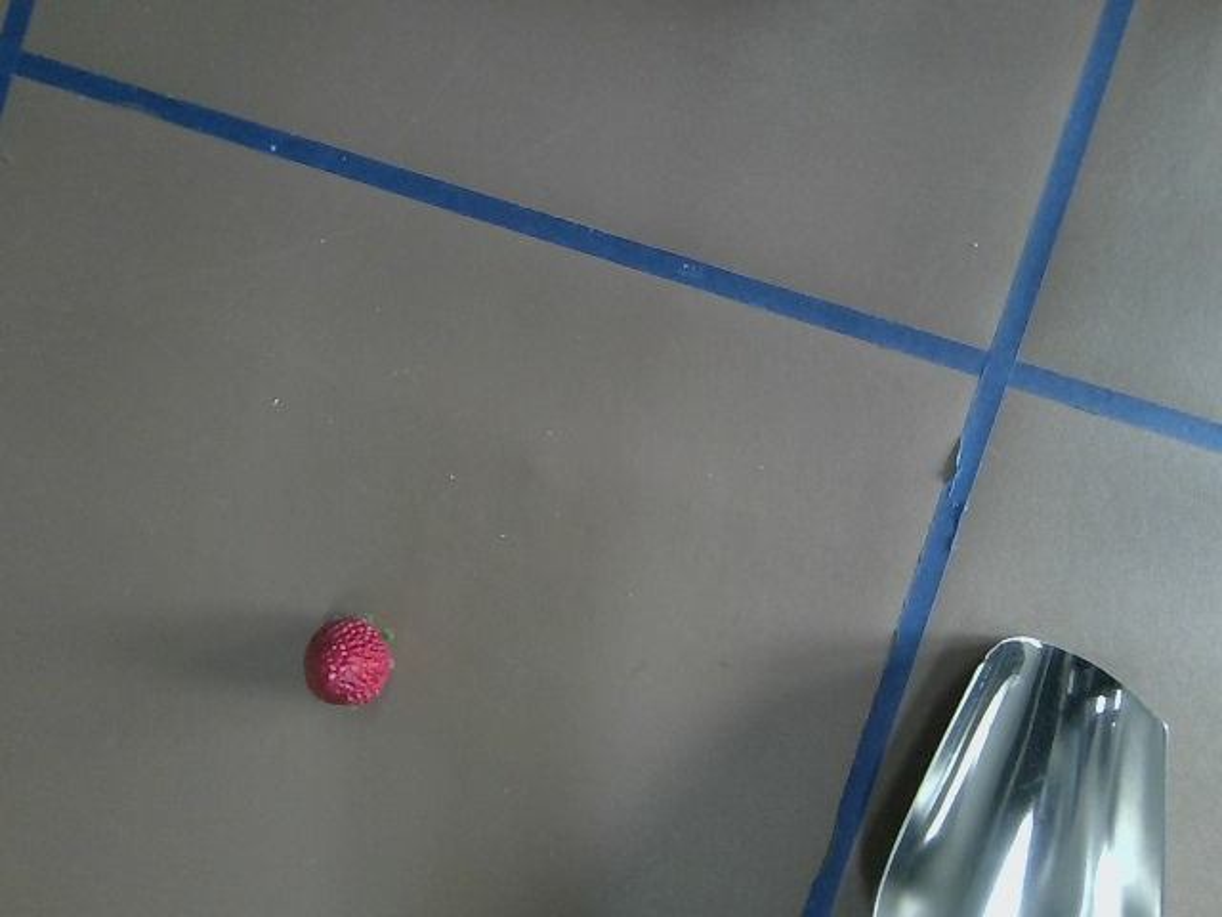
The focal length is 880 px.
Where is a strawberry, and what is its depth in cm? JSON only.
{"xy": [346, 663], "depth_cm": 31.4}
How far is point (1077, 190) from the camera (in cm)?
32.5
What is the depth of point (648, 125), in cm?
33.1
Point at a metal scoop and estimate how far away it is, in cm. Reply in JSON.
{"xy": [1020, 793], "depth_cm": 31.5}
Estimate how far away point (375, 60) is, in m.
0.33
